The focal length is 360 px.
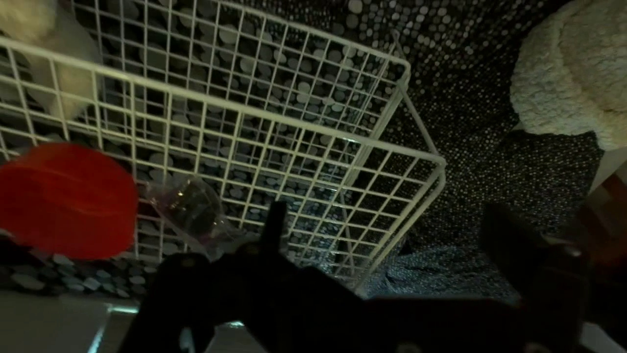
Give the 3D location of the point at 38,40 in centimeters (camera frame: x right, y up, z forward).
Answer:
(-29.3, 14.5, 38.0)

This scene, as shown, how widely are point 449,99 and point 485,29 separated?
0.386 ft

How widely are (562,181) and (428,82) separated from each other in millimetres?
356

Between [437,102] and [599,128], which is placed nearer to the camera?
[599,128]

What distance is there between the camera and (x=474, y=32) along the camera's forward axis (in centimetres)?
56.6

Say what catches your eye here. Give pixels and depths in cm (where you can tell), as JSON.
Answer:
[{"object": "packet", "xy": [193, 208]}, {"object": "top rack", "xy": [269, 117]}, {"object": "bowl", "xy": [68, 201], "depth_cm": 29.8}]

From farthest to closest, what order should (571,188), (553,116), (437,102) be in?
(571,188) → (437,102) → (553,116)

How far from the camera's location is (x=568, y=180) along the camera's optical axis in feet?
2.345

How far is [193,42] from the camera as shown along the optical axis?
0.456m

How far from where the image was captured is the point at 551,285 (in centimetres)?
9.3

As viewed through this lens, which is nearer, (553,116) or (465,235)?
(553,116)

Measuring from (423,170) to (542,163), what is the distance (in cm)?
24.2

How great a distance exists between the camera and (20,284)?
852 mm

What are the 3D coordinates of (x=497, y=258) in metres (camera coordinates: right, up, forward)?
(0.074, -0.033, 0.147)

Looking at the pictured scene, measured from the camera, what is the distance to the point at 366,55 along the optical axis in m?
0.491

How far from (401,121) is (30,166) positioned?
0.472 meters

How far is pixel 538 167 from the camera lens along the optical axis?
0.686m

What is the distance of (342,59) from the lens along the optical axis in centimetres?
49.7
